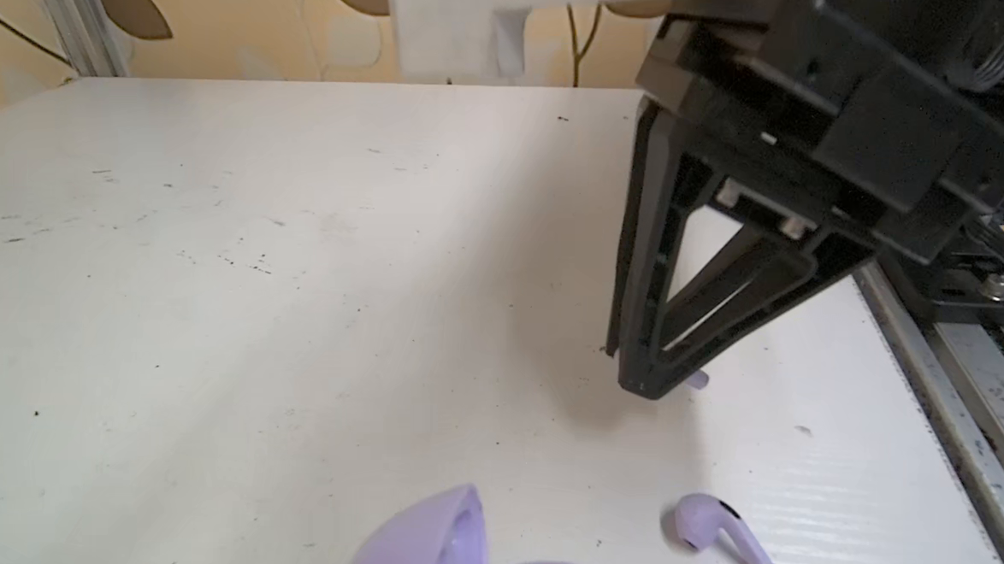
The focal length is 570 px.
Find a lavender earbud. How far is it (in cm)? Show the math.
Location: (704, 514)
Endpoints: (675, 508), (766, 554)
Size in the image = sqrt((766 - 675)^2 + (554 - 508)^2) = 102 px
Actual size ≈ 3.0 cm
Depth = focal length * actual size / size in the image = 570 * 3.0 / 102 = 16.8 cm
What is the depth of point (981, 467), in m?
0.202
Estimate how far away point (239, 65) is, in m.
0.649
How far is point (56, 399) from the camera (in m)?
0.238
